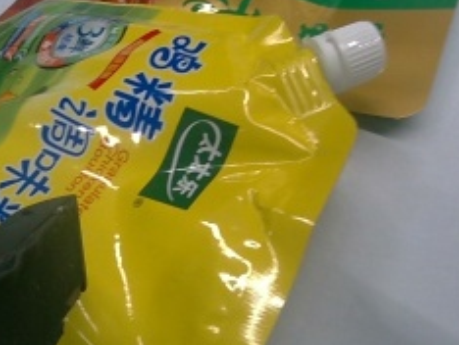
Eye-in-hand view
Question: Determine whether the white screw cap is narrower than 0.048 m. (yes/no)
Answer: Yes

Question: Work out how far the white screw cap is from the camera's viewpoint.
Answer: ~0.146 m

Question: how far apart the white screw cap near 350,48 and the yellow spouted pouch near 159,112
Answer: ~0.068 m

